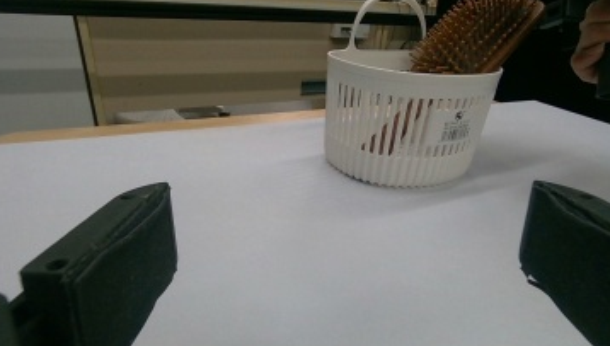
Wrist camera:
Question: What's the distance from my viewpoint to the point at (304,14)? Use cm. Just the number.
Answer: 114.6

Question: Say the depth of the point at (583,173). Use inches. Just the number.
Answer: 15.0

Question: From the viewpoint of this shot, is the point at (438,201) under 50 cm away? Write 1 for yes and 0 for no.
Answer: 1

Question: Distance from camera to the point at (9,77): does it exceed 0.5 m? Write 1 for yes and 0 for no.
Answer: 1

